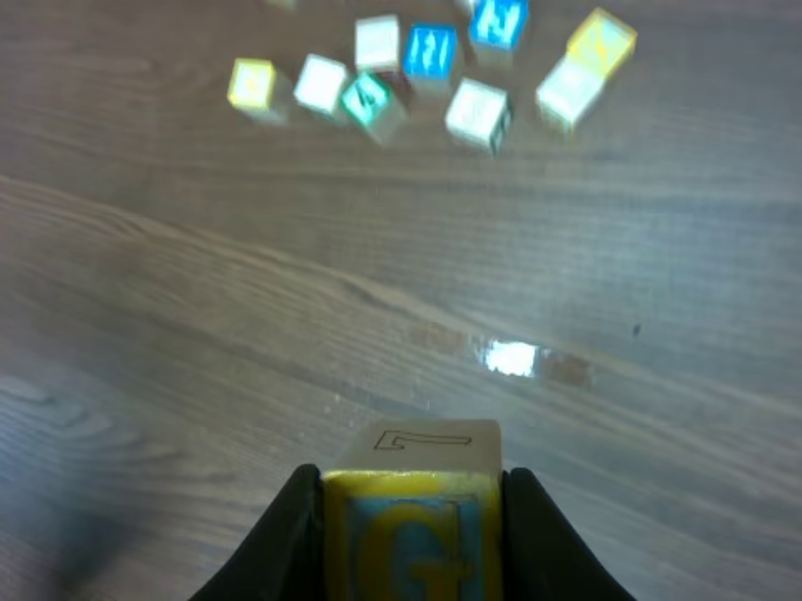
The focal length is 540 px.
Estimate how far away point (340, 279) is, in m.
0.38
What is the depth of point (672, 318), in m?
0.32
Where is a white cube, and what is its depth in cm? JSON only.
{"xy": [480, 109], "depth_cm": 32.9}
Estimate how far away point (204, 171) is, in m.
0.41
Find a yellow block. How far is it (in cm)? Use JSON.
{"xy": [413, 520], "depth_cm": 7.9}
